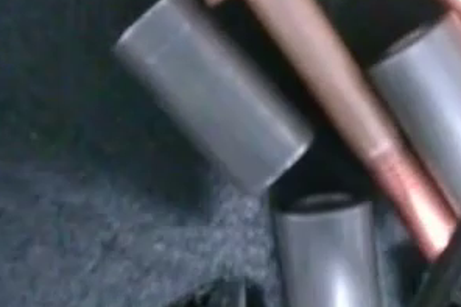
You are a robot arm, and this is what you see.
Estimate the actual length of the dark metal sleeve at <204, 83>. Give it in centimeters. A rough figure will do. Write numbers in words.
three centimetres
